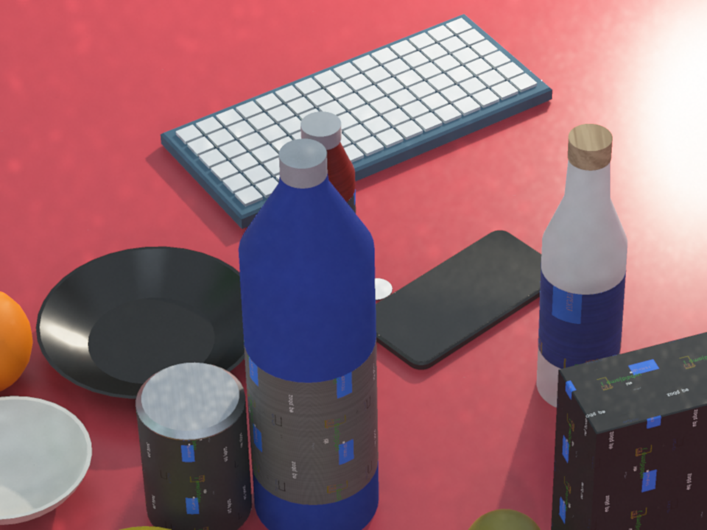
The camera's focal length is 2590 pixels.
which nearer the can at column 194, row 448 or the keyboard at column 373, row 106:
the can
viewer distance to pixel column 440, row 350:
6.3 ft
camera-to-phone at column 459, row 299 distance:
6.5 ft
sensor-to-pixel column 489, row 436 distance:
6.1 ft
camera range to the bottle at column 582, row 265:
5.9 ft
